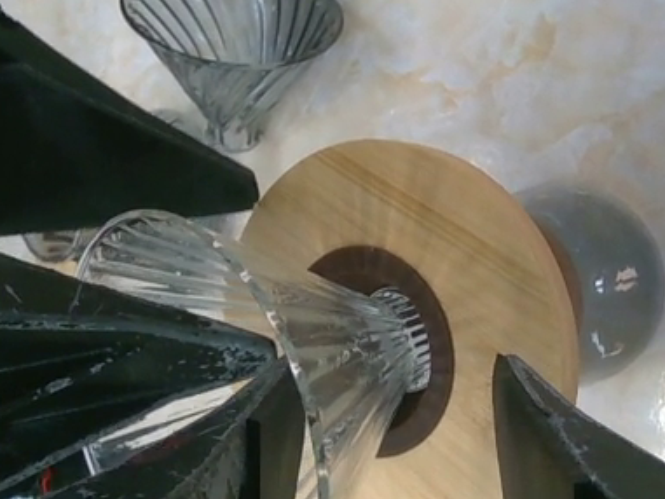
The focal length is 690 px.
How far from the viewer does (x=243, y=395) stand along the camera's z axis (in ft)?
0.388

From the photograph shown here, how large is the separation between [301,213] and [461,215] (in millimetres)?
56

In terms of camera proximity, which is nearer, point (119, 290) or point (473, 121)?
point (119, 290)

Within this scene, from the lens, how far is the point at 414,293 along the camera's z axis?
0.183 meters

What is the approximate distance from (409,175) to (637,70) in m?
0.151

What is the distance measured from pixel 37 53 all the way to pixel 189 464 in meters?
0.134

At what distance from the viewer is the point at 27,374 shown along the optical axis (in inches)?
5.97

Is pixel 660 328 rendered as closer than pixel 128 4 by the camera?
Yes

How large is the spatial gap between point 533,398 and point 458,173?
3.04 inches

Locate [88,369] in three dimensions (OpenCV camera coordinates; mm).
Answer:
(-53, 26, 157)

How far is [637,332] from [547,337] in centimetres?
14.4

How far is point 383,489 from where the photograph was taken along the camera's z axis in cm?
19.2

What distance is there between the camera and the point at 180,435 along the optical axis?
99mm

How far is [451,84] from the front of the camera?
33.5 centimetres

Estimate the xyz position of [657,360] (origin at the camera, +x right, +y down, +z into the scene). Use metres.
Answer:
(0.137, 0.047, 0.274)

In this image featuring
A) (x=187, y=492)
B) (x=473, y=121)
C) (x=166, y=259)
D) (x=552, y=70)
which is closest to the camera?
(x=187, y=492)

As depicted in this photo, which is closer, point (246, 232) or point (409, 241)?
point (409, 241)

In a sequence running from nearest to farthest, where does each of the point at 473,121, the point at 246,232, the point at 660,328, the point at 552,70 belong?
the point at 246,232
the point at 660,328
the point at 552,70
the point at 473,121

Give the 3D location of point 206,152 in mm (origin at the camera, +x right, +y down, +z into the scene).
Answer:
(-36, -28, 204)

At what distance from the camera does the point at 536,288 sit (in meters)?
0.160

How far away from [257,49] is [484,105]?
0.152 m

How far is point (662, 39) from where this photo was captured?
0.268m

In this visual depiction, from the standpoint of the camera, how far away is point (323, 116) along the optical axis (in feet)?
1.283
